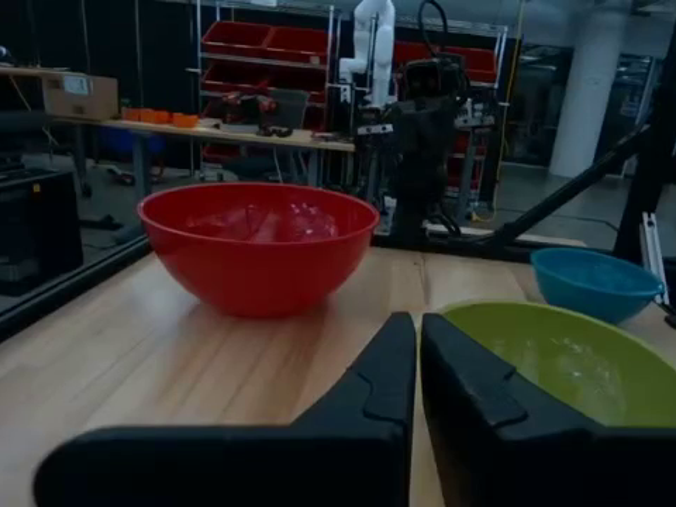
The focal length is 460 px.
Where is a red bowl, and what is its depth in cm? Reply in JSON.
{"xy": [259, 244], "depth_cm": 40.4}
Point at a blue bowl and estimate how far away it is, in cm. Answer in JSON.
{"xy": [592, 290], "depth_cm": 50.5}
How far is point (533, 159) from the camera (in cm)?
504.2
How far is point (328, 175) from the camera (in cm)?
328.4
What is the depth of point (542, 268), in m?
0.55
